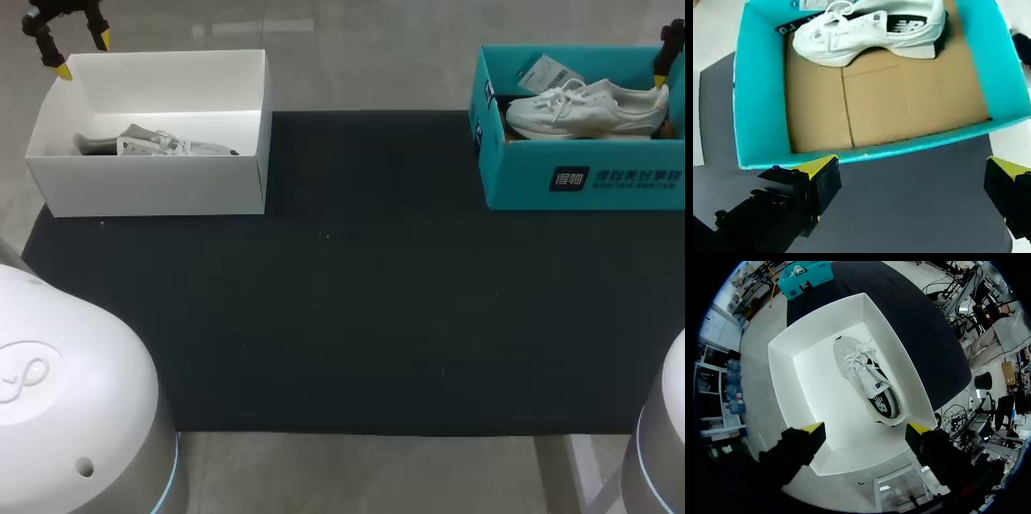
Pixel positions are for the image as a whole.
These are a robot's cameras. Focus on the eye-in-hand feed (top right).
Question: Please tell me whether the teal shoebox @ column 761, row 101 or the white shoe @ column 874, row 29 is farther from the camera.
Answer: The teal shoebox.

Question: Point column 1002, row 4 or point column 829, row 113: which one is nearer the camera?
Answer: Point column 829, row 113.

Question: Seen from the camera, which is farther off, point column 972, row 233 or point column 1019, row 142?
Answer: Point column 1019, row 142.

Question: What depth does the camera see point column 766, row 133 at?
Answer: 13.6 inches.

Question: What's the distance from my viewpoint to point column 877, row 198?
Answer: 14.8 inches.

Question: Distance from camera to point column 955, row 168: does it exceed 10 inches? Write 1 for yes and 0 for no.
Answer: 1

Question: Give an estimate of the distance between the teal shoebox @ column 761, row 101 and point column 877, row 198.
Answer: 10.8 inches.

